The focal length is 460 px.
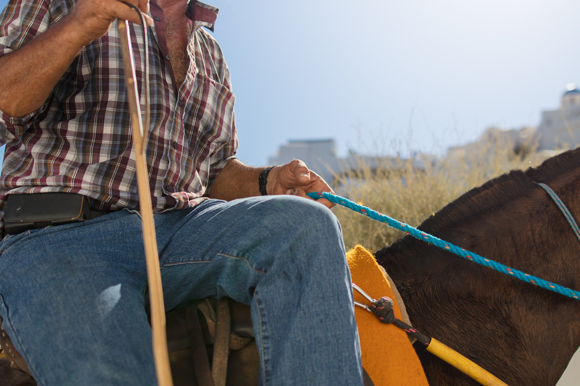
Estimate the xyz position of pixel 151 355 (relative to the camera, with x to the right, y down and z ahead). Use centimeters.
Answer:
(-32, 38, 115)

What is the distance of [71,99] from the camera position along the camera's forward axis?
4.86 feet

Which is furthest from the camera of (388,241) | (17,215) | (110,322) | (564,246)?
(388,241)

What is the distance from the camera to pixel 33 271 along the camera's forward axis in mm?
1192

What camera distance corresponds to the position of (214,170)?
84.3 inches

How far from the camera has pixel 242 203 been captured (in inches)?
52.3

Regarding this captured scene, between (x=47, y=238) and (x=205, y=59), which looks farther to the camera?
(x=205, y=59)

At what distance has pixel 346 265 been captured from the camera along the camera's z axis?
3.79ft

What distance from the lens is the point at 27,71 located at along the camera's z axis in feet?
4.00

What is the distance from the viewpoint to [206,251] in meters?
1.29

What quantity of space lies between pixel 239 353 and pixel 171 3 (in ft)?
4.19

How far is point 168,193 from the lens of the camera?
1.60 meters

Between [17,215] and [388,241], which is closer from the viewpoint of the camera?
[17,215]

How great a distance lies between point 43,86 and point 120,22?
36 cm

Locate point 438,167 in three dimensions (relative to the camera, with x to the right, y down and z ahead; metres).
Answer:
(2.03, -0.36, 6.01)

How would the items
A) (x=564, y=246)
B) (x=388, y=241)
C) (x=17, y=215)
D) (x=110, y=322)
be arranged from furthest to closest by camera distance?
(x=388, y=241)
(x=564, y=246)
(x=17, y=215)
(x=110, y=322)

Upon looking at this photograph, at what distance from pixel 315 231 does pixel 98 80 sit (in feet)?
2.91

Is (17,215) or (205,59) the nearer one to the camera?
(17,215)

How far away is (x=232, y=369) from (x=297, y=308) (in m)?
0.31

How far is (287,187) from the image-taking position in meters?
2.02

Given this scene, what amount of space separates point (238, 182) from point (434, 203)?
3598mm

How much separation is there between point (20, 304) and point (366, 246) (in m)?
3.92

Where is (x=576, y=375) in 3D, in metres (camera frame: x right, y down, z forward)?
(1.71, 1.08, 2.67)
